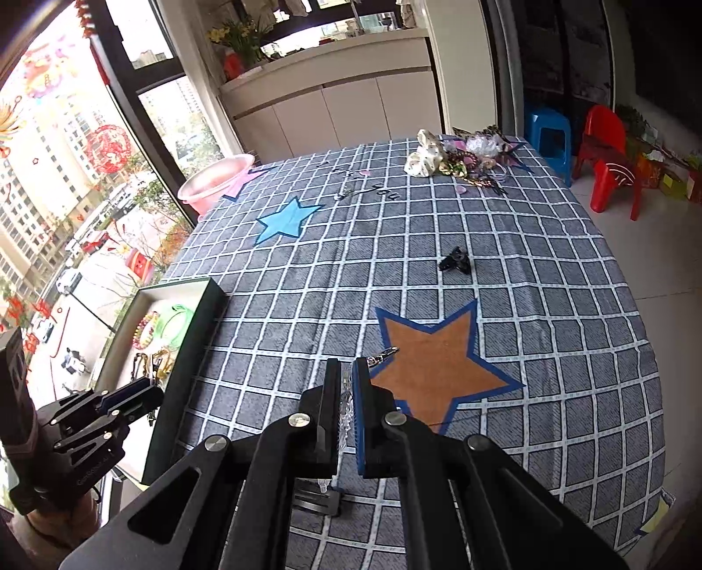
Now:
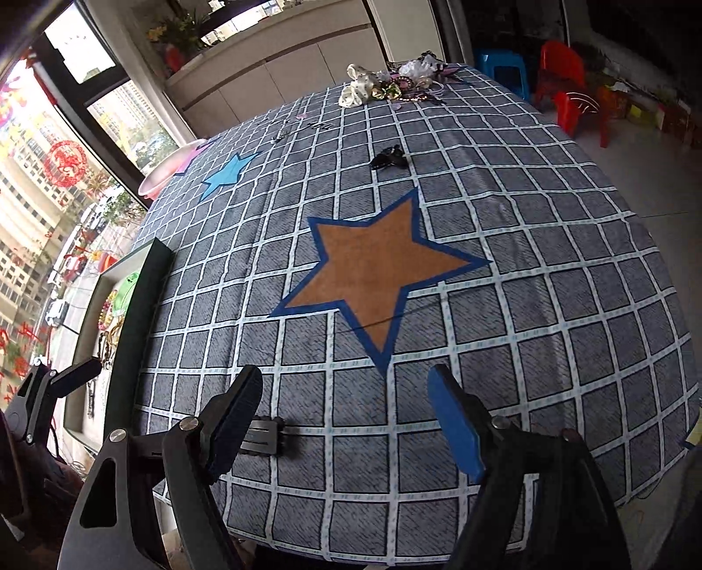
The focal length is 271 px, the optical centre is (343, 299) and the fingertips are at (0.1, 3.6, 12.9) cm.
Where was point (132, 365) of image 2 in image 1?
[179, 404]
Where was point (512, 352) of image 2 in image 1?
[523, 460]
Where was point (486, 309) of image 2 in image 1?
[512, 425]
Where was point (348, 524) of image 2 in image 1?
[382, 568]
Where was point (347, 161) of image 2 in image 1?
[414, 250]
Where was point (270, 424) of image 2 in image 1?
[332, 492]
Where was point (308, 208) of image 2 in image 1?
[376, 296]
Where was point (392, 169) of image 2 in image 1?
[456, 272]
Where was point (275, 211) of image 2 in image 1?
[342, 290]
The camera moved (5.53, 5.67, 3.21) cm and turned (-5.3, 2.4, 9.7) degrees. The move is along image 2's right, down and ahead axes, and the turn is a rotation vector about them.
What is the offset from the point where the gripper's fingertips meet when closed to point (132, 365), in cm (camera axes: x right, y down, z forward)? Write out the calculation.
Match in image 1: (179, 404)
Lens distortion: too large to triangulate
Depth ≈ 23.2 cm
Right of the camera ≈ -24.1 cm
Down from the camera ≈ 7.6 cm
From the fingertips = (right, down, depth) - fingertips = (-24.1, 7.6, 23.2) - (0.1, 3.6, 12.9) = (-24.2, 4.0, 10.3) cm
Between the fingers? no
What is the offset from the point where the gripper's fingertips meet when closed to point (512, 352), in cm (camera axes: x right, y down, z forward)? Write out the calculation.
Match in image 1: (523, 460)
Lens distortion: too large to triangulate
Depth ≈ 13.7 cm
Right of the camera ≈ 10.1 cm
Down from the camera ≈ 3.2 cm
From the fingertips = (right, down, depth) - fingertips = (10.1, 3.2, 13.7) - (0.1, 3.6, 12.9) = (10.0, -0.4, 0.8) cm
Between the fingers? no
